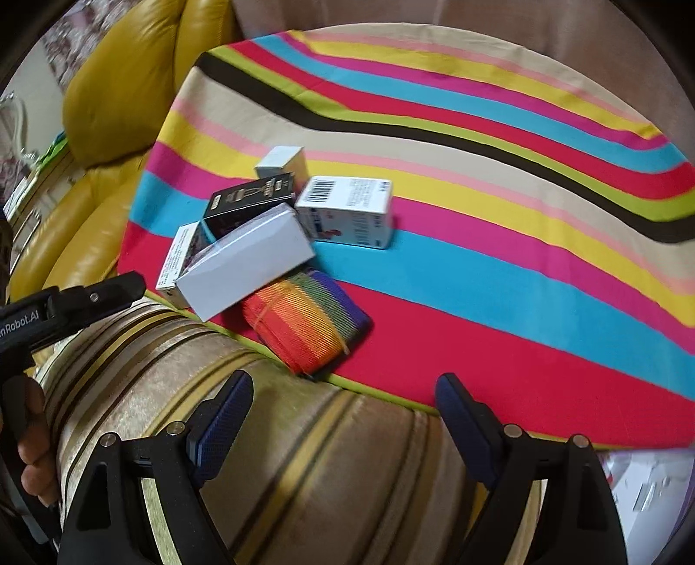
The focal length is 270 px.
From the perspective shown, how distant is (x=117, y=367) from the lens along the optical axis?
121 mm

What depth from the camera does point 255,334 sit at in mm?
183

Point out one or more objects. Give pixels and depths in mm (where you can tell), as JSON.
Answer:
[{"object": "big white box", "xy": [248, 261], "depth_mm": 149}, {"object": "striped velvet cushion", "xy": [304, 470], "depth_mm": 96}, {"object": "purple-rimmed white box", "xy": [647, 483]}, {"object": "rainbow pouch", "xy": [304, 320], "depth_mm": 150}]

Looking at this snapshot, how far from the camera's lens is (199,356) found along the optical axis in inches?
5.59

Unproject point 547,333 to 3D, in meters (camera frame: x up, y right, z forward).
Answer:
(-0.025, 0.154, 0.157)

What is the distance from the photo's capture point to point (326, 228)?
20.2 centimetres

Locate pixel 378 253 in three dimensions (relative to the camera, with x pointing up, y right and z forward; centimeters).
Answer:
(3.7, 2.8, 20.7)

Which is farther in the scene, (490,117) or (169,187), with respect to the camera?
(490,117)

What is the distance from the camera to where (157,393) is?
0.114 m

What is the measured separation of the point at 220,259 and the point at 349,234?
100 millimetres

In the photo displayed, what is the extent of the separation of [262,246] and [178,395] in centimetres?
9.6

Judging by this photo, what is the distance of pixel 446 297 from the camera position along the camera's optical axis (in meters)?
0.182

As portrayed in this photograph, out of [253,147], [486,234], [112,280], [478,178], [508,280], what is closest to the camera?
[112,280]

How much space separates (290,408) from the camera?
0.409ft

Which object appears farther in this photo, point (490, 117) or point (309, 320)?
point (490, 117)

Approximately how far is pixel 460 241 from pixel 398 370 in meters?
0.120

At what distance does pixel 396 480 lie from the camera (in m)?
0.095

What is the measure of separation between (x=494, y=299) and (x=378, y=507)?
16.0 cm
